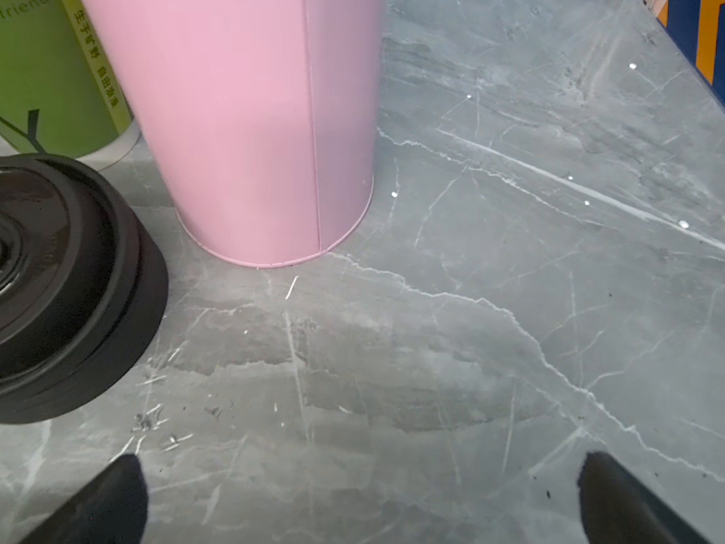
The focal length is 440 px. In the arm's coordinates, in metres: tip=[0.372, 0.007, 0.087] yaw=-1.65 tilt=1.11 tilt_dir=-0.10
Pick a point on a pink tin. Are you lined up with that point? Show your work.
Pink tin: at (223, 49)
Going straight down, the gripper lands at: (357, 519)
Offset right in the picture ≈ -0.041 m
Offset up in the picture ≈ 0.093 m
Picture right, in the arm's axes = (cos(yaw), sin(yaw)) = (cos(-1.65), sin(-1.65)) = (-0.079, -0.997)
Picture up, in the arm's axes = (-sin(yaw), cos(yaw)) = (0.997, -0.079)
Move = offset right × picture right + offset up × picture up = -0.041 × (-0.079, -0.997) + 0.093 × (0.997, -0.079) = (0.096, 0.034) m
Goal = tip + move = (0.372, 0.007) + (0.096, 0.034) = (0.468, 0.041) m
Length of the move = √(0.096² + 0.034²) = 0.102 m
Lined up (within 0.02 m)? 0.102 ≥ 0.02, so no
